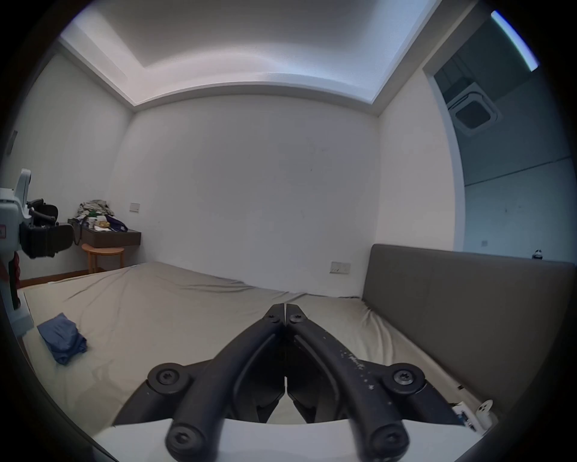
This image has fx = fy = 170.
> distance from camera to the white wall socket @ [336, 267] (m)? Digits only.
1.377
